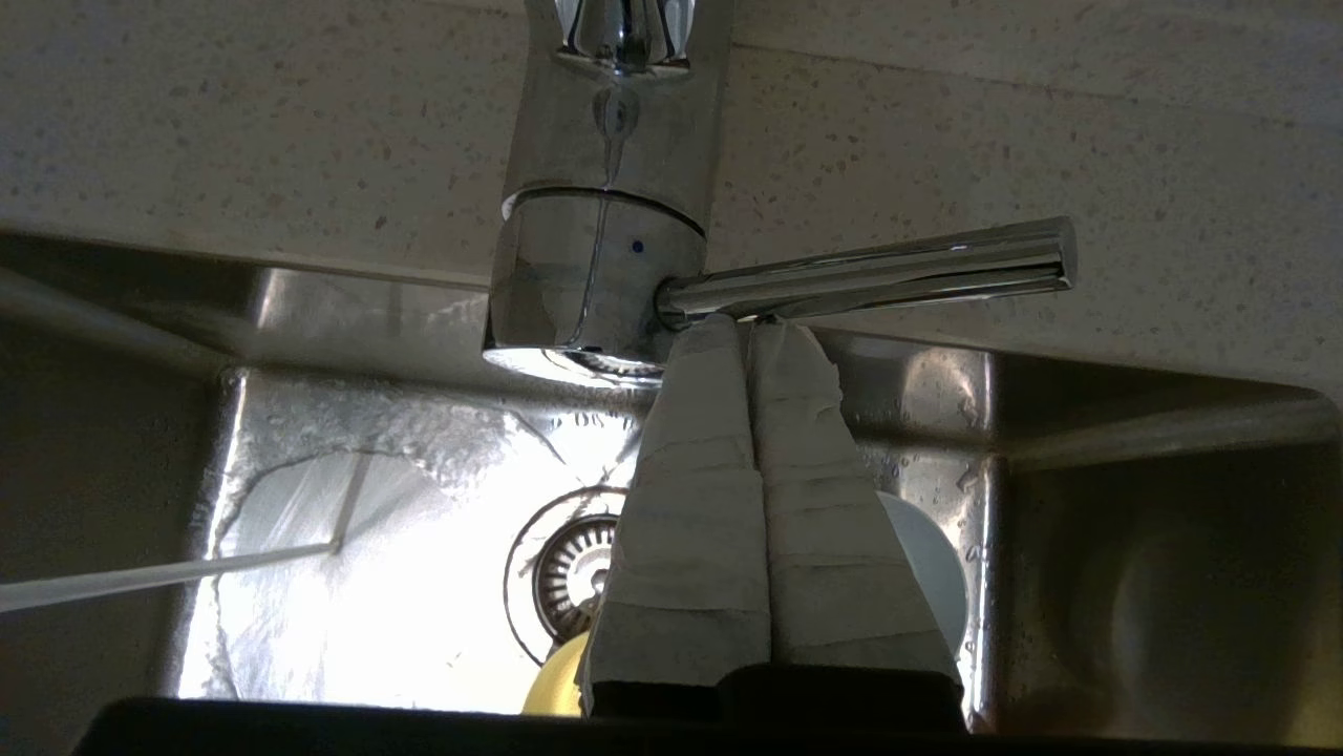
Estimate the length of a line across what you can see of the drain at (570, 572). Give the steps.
Actual span ≈ 7.0 cm
Opposite edges: (554, 638), (584, 516)
Span in the image = √((584 − 554)² + (638 − 516)²) = 126 px
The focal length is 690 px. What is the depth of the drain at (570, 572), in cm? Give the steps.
Depth = focal length × actual span ÷ span in the image = 690 × 7.0 ÷ 126 = 38.3 cm
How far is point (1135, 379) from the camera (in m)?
0.231
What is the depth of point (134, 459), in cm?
34.9
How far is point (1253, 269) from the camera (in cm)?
21.5
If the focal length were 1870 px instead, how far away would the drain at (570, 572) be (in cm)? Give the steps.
Depth = focal length × actual span ÷ span in the image = 1870 × 7.0 ÷ 126 = 103.9 cm
